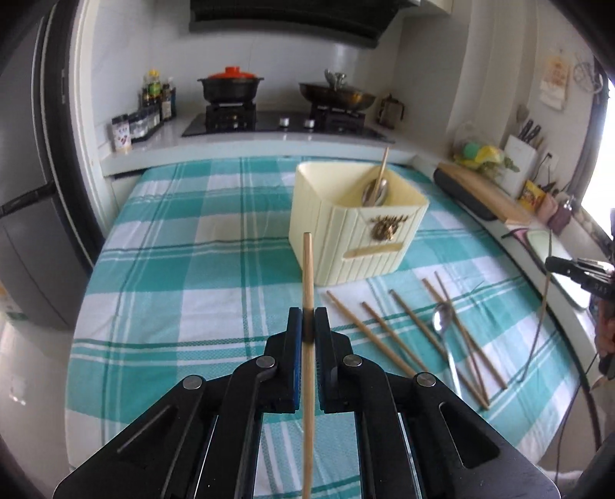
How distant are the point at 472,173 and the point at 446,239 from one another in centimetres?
46.6

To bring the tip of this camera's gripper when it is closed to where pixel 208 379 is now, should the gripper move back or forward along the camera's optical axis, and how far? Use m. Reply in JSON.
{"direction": "forward", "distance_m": 0.074}

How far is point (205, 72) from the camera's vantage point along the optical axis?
785mm

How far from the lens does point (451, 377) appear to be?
0.228m

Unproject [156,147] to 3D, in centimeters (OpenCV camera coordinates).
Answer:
(-41.3, -29.5, 51.5)

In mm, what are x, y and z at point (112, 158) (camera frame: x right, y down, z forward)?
(-545, -270, 465)

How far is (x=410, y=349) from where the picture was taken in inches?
10.22

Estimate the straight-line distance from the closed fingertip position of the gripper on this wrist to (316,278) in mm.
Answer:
180

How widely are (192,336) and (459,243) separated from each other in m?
0.534

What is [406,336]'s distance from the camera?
0.274 metres

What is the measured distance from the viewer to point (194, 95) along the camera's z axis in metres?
0.845

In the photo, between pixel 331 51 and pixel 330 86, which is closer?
pixel 330 86

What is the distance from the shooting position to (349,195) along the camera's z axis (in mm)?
365

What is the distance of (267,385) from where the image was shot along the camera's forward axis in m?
0.068

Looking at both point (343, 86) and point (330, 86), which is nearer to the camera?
point (330, 86)

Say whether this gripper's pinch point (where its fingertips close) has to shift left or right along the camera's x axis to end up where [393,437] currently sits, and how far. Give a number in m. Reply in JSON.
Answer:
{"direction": "right", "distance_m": 0.022}

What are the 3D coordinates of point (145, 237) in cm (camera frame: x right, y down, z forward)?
(-27.5, -2.8, 34.1)

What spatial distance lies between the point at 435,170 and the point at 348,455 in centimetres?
77.9

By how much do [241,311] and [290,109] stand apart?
110.6 cm

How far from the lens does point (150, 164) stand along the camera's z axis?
519 millimetres

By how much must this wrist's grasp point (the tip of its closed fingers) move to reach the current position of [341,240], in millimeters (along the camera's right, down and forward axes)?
(41, -50, 134)

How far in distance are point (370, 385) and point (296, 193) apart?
279 mm

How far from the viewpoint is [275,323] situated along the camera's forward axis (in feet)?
0.879

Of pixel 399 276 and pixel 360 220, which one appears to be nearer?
pixel 360 220

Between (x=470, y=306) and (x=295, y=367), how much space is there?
14.70 inches

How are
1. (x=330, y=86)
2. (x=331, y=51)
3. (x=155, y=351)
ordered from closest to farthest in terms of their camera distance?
(x=155, y=351) → (x=330, y=86) → (x=331, y=51)

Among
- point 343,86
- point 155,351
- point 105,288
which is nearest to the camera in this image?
point 155,351
